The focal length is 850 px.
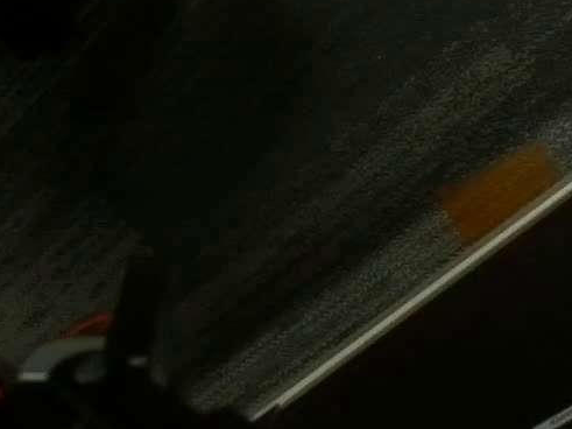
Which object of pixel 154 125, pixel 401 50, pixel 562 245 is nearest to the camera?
pixel 562 245

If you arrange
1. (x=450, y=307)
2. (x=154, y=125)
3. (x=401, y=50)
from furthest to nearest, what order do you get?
(x=154, y=125) → (x=401, y=50) → (x=450, y=307)

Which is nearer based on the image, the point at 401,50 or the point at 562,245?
the point at 562,245

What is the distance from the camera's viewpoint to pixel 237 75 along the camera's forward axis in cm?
103.8

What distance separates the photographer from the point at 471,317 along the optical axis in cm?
77.5

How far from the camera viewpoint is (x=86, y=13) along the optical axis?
3.337 feet

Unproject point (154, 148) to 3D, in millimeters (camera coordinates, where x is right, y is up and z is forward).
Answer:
(-170, 85, 1093)

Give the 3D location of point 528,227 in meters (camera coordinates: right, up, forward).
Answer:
(0.231, -0.012, 0.834)

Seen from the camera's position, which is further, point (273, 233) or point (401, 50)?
point (273, 233)

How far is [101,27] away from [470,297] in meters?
0.557

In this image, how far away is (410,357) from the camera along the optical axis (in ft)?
2.624

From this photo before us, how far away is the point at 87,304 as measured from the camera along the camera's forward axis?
119.7 centimetres

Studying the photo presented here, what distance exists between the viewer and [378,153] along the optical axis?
104.5 centimetres

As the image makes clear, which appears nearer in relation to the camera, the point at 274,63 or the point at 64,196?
the point at 274,63

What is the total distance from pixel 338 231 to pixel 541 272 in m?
0.377

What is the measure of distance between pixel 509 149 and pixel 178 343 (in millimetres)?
515

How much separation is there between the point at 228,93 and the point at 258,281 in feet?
0.837

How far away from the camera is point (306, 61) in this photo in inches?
40.08

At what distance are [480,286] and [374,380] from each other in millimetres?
132

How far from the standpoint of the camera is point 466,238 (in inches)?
41.93

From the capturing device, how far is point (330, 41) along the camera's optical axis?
100.4 cm

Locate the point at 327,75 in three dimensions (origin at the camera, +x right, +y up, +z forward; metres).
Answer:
(0.050, 0.167, 1.020)

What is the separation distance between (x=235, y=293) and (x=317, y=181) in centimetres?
19.7
